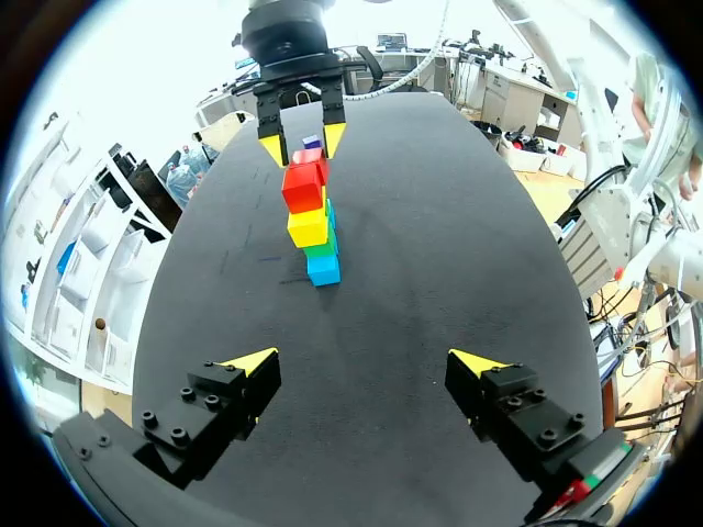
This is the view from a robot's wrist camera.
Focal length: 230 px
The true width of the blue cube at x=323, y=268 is 1.3in.
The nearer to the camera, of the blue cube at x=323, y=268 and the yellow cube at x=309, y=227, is the yellow cube.
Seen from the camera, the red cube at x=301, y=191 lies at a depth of 7.2in.
